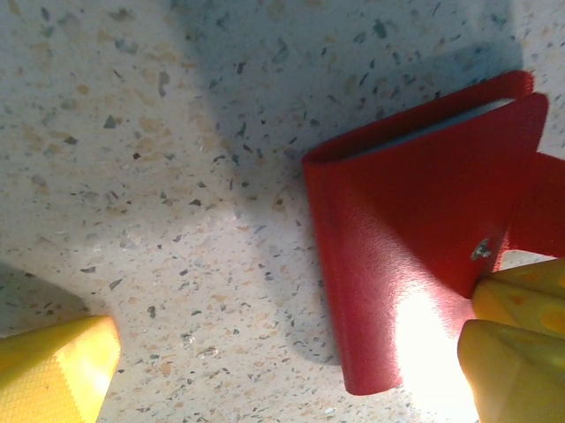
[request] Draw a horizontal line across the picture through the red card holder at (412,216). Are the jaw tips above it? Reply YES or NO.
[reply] NO
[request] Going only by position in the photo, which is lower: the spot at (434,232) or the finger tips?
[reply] the finger tips
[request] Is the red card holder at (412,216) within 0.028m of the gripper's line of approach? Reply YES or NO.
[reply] NO
